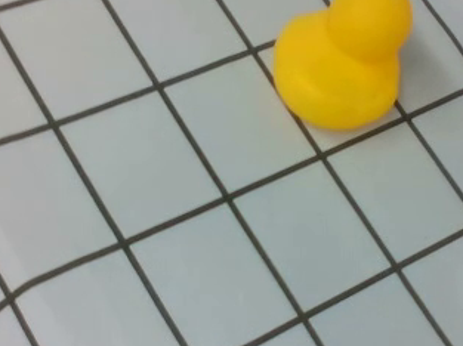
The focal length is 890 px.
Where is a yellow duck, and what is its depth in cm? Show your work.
Position in the image: (338, 68)
Endpoints: (279, 36), (398, 61)
Size in pixels = sqrt((398 - 279)^2 + (61 - 36)^2) = 122 px
Real size: about 4.3 cm
Depth = focal length * real size / size in pixels = 890 * 4.3 / 122 = 31.4 cm
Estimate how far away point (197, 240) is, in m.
0.30
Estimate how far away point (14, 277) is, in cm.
27.7
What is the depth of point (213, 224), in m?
0.30
